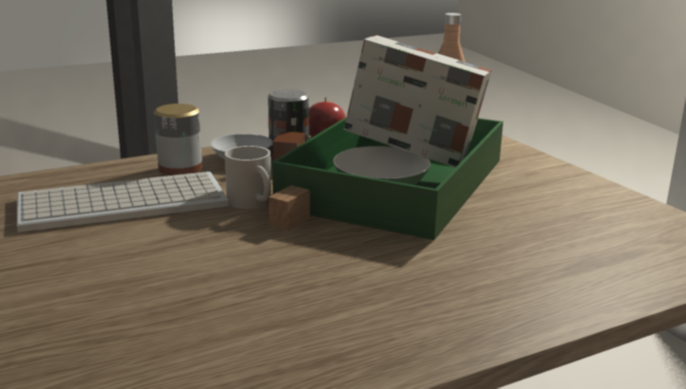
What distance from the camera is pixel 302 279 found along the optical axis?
991 mm

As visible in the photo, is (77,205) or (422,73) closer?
(77,205)

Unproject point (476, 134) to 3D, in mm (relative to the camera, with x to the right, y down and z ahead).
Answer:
(243, -109, 1424)

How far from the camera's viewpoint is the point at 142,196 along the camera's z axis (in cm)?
120.1

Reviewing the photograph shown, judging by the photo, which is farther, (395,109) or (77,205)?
(395,109)

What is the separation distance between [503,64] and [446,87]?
469.0 cm

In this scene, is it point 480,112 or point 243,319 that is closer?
point 243,319

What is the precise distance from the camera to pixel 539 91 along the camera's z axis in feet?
16.481

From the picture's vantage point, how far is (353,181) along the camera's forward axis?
1129mm

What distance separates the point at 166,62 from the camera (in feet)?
10.810

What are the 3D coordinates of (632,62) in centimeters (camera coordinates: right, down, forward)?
(165.0, -75.0, 447.5)

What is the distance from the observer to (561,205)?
123.6 cm

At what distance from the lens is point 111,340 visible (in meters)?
0.852

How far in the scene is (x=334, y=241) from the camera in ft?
3.594

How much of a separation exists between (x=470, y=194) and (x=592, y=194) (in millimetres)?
205

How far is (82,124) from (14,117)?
0.420 meters

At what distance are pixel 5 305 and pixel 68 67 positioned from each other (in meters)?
4.830

